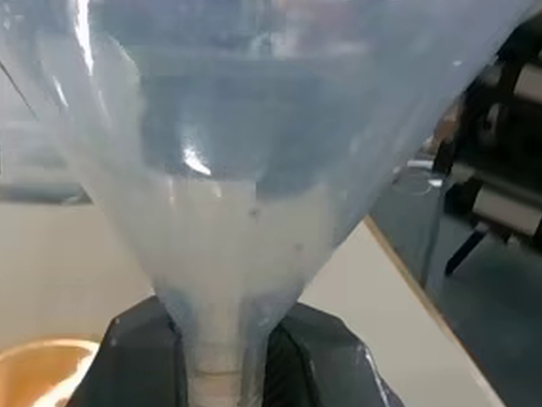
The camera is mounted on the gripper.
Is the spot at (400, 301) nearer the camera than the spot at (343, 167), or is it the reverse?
spot at (343, 167)

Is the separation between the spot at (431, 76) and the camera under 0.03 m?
no

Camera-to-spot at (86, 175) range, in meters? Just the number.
0.082

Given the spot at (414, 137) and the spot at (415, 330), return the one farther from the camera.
spot at (415, 330)

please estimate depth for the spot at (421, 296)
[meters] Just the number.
0.461

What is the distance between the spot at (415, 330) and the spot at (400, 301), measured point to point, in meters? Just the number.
0.032

